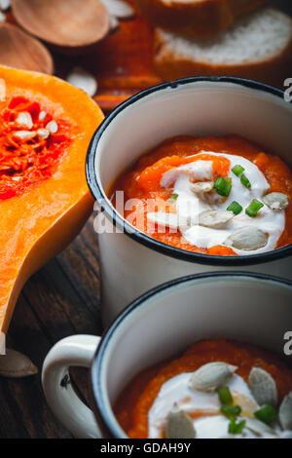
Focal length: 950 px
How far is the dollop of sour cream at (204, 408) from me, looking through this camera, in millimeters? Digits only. 356
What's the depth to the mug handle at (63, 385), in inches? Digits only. 15
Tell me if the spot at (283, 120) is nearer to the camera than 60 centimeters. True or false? true
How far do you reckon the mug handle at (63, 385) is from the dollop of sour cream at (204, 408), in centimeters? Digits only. 6
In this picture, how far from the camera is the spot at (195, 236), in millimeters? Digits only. 430
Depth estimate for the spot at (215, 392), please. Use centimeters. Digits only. 36
